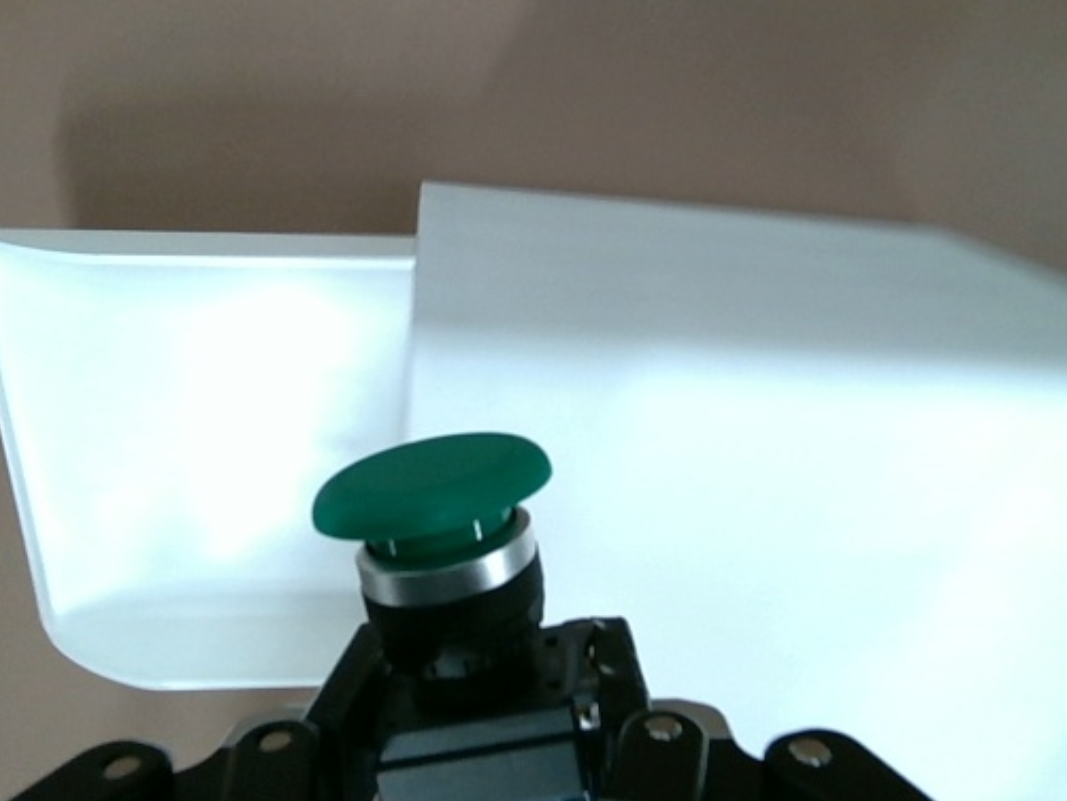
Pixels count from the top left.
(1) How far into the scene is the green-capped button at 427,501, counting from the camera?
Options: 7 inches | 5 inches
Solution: 5 inches
